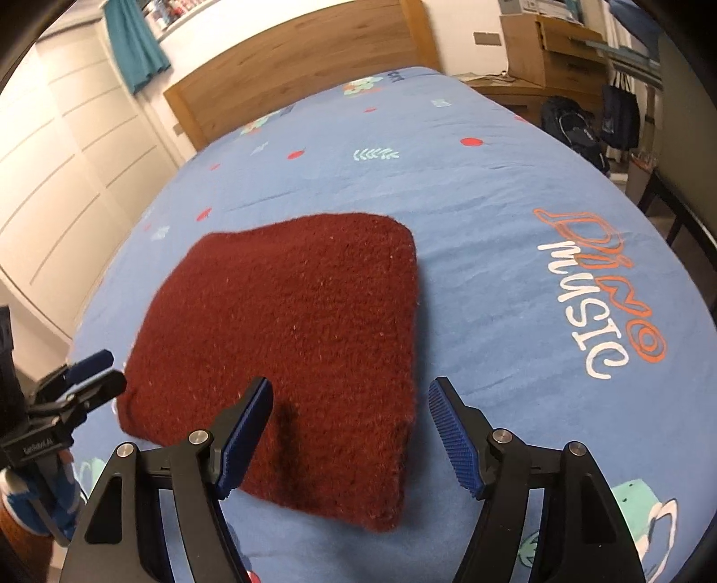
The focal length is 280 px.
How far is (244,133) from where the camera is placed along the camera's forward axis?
3.555 ft

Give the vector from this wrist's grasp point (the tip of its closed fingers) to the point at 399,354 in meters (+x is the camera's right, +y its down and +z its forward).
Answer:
(0.023, -0.010, 0.019)

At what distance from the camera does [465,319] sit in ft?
0.696

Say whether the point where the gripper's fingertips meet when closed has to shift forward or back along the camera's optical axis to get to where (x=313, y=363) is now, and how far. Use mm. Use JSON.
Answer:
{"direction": "forward", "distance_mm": 25}

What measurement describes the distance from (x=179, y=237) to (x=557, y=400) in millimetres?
676

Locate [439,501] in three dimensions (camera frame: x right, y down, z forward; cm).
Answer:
(5.4, 12.4, 13.8)

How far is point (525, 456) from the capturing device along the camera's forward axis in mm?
60

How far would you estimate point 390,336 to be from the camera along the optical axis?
0.156 metres

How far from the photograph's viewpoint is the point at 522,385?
165 millimetres

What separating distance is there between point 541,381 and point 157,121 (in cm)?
226.3

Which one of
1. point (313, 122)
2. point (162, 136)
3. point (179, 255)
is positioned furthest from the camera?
point (162, 136)

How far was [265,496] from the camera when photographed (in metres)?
0.118

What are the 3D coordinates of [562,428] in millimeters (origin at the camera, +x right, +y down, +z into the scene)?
(141, 83, 135)

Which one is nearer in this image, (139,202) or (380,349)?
(380,349)

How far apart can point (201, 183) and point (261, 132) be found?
398mm

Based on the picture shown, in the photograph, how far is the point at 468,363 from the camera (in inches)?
7.48

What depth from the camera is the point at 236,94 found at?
116.9 cm

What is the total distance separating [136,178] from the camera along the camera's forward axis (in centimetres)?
115.6

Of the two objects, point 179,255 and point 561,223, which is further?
point 179,255

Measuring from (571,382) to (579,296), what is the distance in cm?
8.3

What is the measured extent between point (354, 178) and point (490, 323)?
1.045ft

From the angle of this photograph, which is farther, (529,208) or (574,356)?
(529,208)

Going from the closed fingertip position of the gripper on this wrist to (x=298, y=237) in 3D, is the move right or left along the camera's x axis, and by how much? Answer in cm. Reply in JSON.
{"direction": "left", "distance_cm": 5.0}

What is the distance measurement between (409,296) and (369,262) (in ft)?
0.125

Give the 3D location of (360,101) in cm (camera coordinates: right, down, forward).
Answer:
(2.4, -73.4, 80.4)

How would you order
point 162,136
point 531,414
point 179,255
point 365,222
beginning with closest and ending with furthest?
point 531,414, point 365,222, point 179,255, point 162,136

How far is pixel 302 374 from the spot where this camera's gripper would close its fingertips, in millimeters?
38
